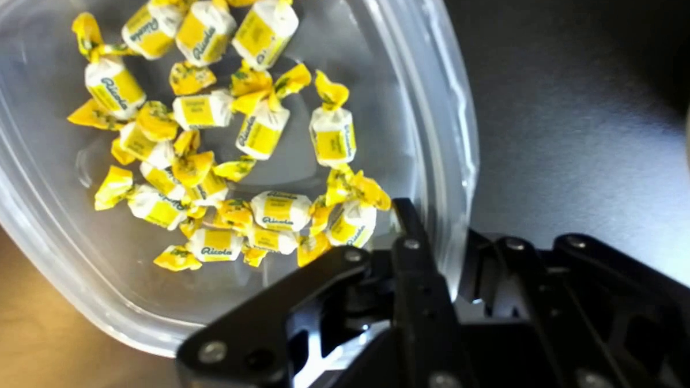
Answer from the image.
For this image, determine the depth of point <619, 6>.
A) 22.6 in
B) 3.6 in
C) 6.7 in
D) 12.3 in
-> C) 6.7 in
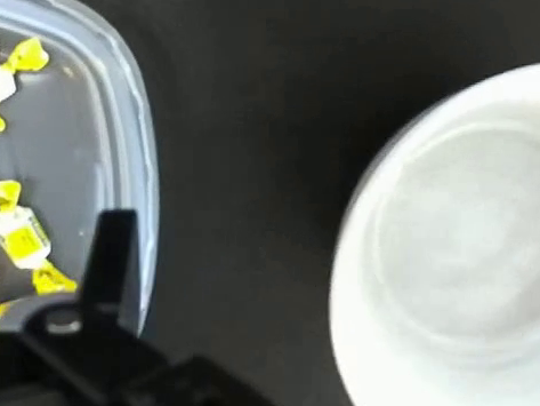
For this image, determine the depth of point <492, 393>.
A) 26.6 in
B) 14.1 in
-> B) 14.1 in
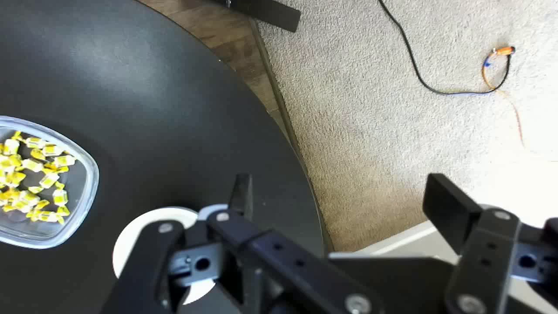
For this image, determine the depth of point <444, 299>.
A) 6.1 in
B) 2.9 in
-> B) 2.9 in
